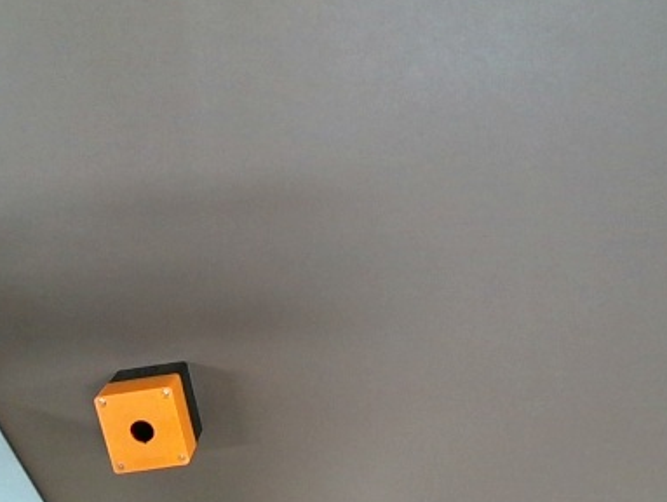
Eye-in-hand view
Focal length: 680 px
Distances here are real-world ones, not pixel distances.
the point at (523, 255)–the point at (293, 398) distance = 25.8 centimeters
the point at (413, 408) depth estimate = 65.6 centimeters
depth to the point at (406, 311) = 63.4 centimeters
